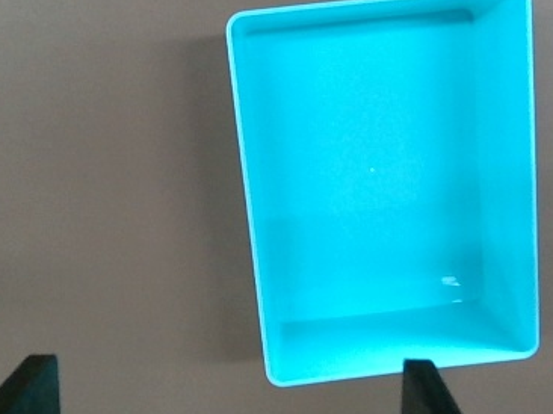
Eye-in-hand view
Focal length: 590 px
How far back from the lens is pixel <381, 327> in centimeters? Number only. 59.5
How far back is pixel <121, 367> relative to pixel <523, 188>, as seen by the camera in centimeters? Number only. 12.1
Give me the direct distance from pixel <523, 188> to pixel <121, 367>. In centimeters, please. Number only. 43.4
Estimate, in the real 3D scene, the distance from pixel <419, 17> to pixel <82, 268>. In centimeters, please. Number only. 41.4
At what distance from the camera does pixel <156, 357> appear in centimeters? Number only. 62.3
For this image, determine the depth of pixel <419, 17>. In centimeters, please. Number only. 54.3
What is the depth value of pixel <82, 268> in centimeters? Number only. 59.6
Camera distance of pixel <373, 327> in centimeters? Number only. 59.7
